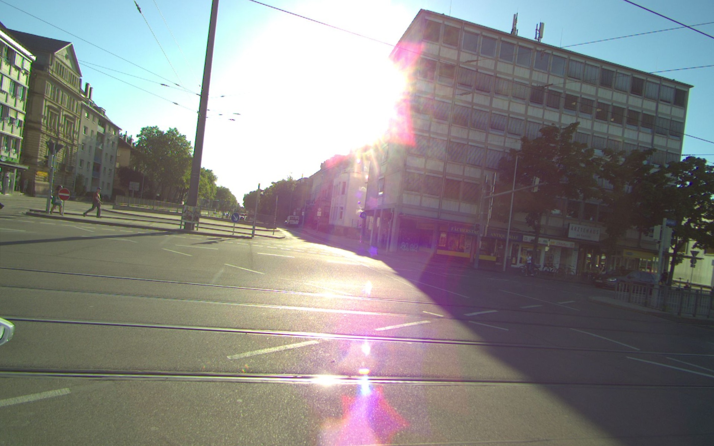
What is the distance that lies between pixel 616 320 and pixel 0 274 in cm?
1412

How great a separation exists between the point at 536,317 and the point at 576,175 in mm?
21852

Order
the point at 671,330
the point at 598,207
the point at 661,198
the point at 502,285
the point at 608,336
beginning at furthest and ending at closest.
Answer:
1. the point at 598,207
2. the point at 661,198
3. the point at 502,285
4. the point at 671,330
5. the point at 608,336

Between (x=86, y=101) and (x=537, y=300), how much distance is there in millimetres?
71899

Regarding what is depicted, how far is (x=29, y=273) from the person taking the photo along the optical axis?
6.81m

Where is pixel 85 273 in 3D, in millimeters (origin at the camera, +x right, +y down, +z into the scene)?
(-5473, 783, 7354)

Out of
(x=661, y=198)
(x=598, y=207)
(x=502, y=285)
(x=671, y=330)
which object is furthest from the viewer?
(x=598, y=207)

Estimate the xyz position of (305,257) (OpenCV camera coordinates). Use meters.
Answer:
(-2.40, 1.03, 16.53)

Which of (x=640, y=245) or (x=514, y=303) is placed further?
(x=640, y=245)

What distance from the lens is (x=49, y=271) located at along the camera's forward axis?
23.4ft

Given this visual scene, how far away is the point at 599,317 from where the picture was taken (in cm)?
1059

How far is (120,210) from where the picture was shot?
40.5 m

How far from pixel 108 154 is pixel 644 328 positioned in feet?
299

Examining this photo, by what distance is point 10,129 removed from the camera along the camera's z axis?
41798 mm

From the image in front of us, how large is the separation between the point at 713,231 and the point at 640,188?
9412mm

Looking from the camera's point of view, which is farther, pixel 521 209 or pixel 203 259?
pixel 521 209

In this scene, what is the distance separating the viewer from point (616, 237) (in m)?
29.5

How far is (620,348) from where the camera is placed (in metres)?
6.96

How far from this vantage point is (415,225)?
35.6m

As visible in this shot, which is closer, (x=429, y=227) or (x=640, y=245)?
(x=429, y=227)

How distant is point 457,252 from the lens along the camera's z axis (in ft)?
107

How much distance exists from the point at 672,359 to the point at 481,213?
2099 centimetres

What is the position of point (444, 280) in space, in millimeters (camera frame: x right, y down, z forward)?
(3565, 1876, 15192)
